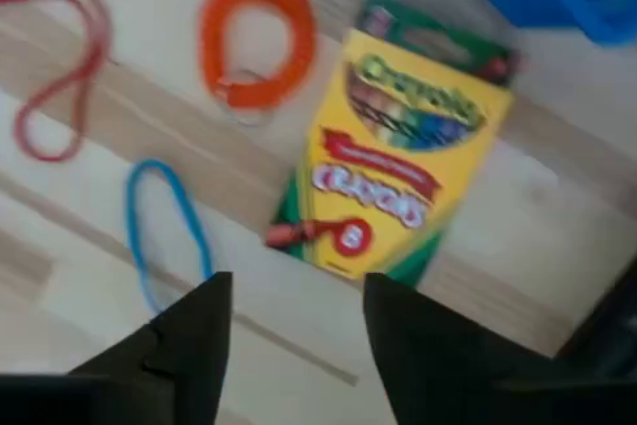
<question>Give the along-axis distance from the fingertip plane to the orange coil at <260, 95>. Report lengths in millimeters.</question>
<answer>91 mm.</answer>
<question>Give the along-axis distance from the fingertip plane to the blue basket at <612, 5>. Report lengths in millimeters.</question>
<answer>43 mm.</answer>
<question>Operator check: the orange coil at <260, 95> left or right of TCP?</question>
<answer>It's left for the orange coil at <260, 95>.</answer>
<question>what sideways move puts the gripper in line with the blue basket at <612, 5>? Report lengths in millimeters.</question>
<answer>Should be 93 mm right.</answer>
